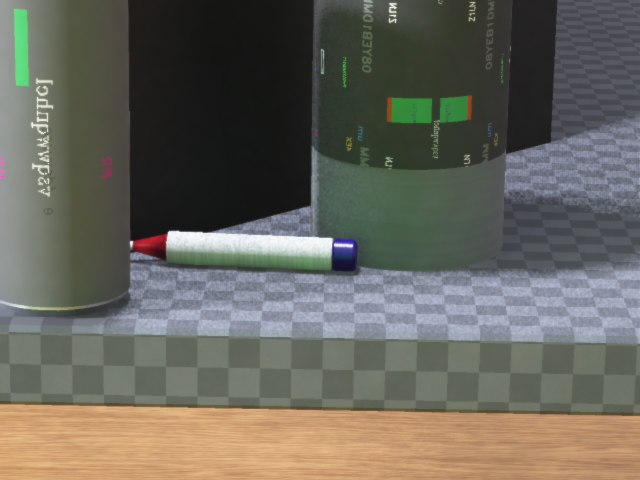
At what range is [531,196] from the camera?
995 millimetres

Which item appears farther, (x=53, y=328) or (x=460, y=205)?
(x=460, y=205)

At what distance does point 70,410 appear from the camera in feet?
8.594

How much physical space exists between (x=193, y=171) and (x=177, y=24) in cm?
6.1

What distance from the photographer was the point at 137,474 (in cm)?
244.9

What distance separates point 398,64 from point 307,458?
1.655m

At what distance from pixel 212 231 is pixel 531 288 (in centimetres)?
13.9

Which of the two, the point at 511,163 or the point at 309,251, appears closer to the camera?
the point at 309,251

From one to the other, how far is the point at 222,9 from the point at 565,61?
1.204 feet

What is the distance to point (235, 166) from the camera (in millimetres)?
940

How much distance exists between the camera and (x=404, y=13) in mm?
864

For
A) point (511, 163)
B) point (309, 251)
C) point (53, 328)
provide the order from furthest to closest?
point (511, 163), point (309, 251), point (53, 328)

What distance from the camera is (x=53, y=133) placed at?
0.812m

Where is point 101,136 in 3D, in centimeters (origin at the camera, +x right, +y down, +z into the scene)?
(-7.6, -3.6, 82.0)

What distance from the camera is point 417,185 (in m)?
0.884

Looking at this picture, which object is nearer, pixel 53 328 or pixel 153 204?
pixel 53 328

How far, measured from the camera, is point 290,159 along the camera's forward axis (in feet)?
3.154

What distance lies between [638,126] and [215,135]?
0.872ft

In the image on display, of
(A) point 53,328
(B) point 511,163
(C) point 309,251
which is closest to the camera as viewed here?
(A) point 53,328

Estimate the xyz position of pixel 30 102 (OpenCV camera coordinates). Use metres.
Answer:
(-0.100, -0.047, 0.809)

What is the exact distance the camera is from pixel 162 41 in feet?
2.943

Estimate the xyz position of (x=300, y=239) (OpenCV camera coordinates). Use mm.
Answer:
(-7, 0, 889)

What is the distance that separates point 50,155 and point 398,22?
142mm
